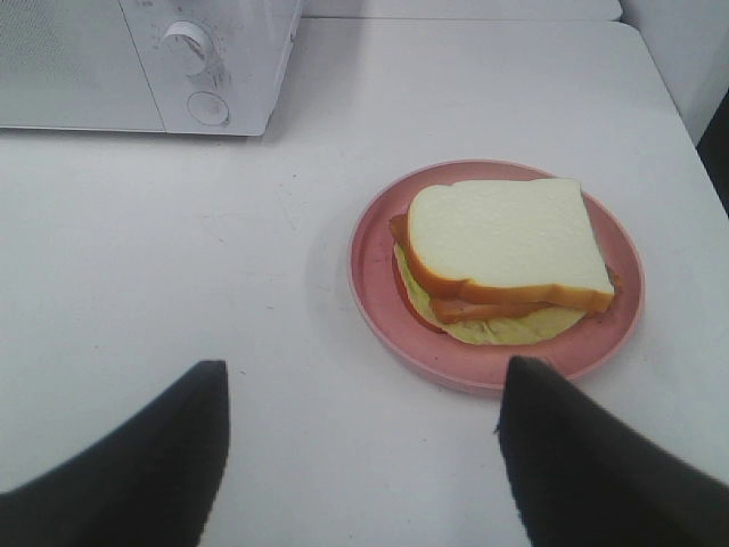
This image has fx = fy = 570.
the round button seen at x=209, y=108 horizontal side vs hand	left
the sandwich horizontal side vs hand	right
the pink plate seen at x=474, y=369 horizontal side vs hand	right
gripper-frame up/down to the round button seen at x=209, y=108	up: 0.4 inches
